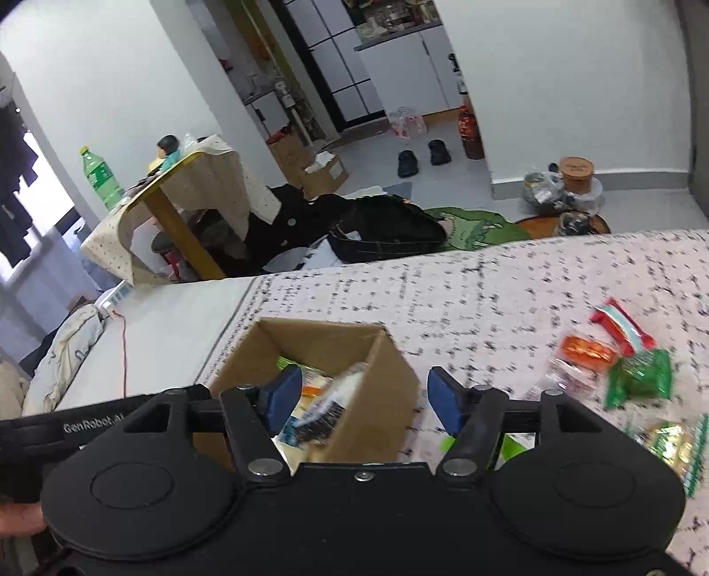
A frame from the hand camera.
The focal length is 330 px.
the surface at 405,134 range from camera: 215.1 cm
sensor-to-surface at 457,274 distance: 37.8 cm
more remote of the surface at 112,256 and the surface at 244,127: The surface at 244,127
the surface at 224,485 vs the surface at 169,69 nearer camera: The surface at 224,485
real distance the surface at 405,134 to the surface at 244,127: 114.2 cm
